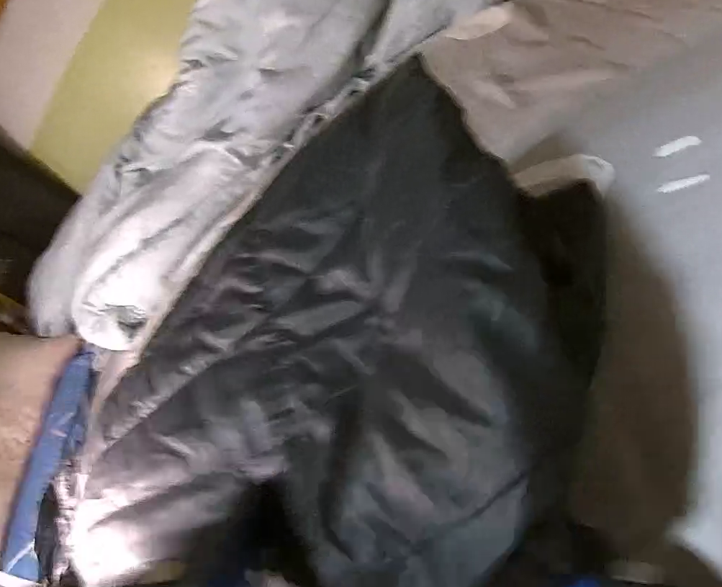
Q1. What distance separates point (677, 520) from the camera? Measure in cm.
A1. Looks like 7.5 cm.

Q2. From this vantage point, how far off is point (149, 328)? Measure in cm.
A2. Close to 74.6 cm.

Q3. how far away is point (641, 192) from the camera in this shot
Measure in cm.
A3. The depth is 14.0 cm.

